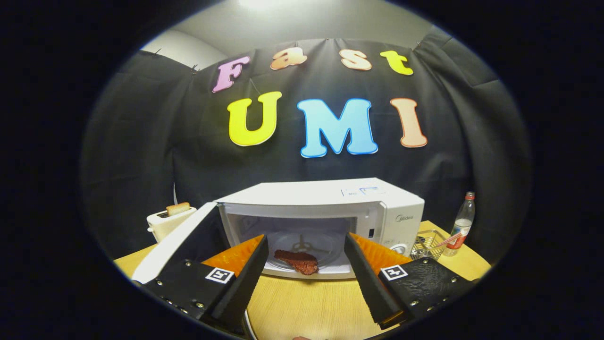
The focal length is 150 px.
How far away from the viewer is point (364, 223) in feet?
0.683

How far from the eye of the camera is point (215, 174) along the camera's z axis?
0.676 metres

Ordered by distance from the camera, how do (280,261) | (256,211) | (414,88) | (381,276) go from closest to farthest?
1. (381,276)
2. (256,211)
3. (280,261)
4. (414,88)

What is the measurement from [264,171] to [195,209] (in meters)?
0.349

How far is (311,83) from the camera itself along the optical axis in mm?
624

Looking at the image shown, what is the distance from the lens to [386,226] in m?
0.186

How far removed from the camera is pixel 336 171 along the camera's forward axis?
620 mm

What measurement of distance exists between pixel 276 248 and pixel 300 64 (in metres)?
0.957

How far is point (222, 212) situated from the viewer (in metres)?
0.246

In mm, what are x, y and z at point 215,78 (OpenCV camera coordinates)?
(-604, -747, 687)

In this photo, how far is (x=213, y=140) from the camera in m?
0.673

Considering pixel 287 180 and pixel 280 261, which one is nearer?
pixel 280 261

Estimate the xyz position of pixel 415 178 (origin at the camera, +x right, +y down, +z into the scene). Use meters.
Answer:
(0.471, 0.009, 0.554)

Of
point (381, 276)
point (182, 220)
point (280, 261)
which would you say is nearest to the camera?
point (381, 276)

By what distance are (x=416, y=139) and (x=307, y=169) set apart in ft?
1.722

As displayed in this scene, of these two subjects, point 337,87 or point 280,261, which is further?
point 337,87

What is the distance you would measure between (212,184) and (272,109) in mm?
515

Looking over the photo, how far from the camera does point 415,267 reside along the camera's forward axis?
0.060m

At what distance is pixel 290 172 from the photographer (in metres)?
0.647

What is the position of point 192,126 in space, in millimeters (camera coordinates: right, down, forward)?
(-663, -335, 675)

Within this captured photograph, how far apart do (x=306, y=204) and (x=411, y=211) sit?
15.3 centimetres

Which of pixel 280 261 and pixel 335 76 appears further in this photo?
pixel 335 76

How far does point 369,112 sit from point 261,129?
19.48 inches
